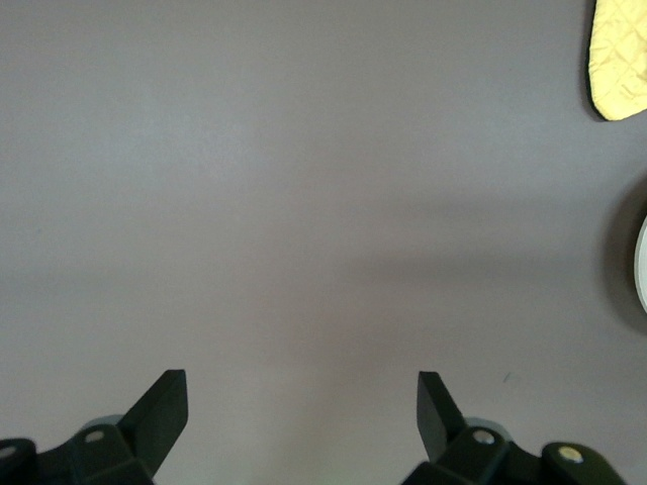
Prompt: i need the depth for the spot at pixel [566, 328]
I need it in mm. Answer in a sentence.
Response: Relative to the camera, the spot at pixel [566, 328] sits at a depth of 619 mm.

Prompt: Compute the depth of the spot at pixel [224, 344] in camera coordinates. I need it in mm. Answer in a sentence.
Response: Measured from the camera, the spot at pixel [224, 344] is 611 mm away.

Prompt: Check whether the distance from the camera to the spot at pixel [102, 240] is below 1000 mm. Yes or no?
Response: yes

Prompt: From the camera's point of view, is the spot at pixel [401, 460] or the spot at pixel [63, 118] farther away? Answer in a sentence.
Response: Between the spot at pixel [401, 460] and the spot at pixel [63, 118], the one that lies farther from the camera is the spot at pixel [401, 460].

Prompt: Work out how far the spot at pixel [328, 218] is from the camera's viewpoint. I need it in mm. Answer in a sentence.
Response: From the viewpoint of this photo, the spot at pixel [328, 218] is 575 mm away.

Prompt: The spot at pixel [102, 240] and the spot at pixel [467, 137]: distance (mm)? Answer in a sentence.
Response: A straight line from the spot at pixel [102, 240] to the spot at pixel [467, 137] would be 552 mm long.

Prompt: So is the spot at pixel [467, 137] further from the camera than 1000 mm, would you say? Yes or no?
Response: no

